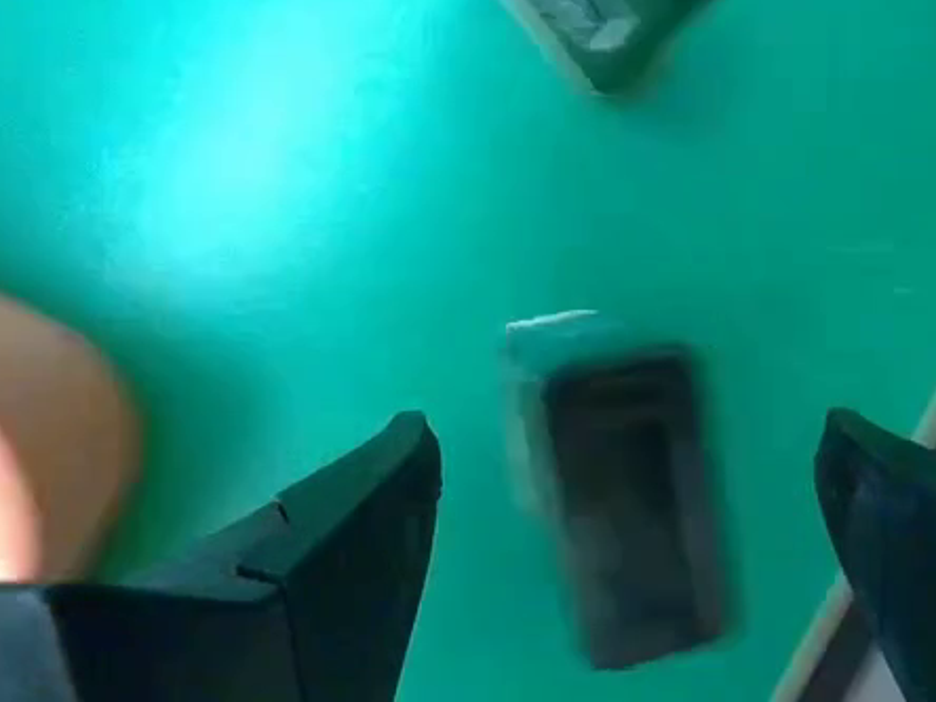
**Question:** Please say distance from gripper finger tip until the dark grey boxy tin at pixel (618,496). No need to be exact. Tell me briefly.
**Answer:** approx 13 mm

